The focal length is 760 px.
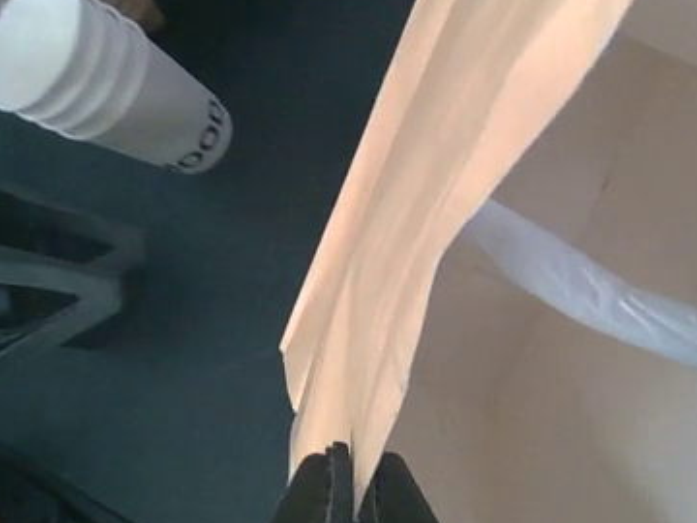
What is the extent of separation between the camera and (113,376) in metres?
0.566

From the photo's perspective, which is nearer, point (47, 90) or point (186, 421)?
point (47, 90)

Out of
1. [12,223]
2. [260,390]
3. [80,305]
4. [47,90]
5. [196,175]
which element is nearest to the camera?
[80,305]

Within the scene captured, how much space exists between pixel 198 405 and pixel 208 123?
19.8 cm

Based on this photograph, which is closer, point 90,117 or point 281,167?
point 90,117

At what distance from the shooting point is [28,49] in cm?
44.4

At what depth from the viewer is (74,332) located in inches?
12.13

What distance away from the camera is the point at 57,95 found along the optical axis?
1.421 feet

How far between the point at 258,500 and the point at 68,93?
0.275 meters

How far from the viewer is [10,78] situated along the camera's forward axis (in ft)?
1.466

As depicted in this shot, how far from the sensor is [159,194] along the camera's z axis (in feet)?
1.924

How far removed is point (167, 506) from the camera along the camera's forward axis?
516 millimetres

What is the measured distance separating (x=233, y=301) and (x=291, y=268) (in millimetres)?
51

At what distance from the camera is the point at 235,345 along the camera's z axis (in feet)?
1.703

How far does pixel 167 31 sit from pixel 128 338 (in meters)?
0.258

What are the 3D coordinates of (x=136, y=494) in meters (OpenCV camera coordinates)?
(-0.148, 0.162, 0.531)

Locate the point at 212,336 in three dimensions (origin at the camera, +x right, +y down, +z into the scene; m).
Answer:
(-0.095, 0.052, 0.531)

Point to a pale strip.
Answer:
(688,339)
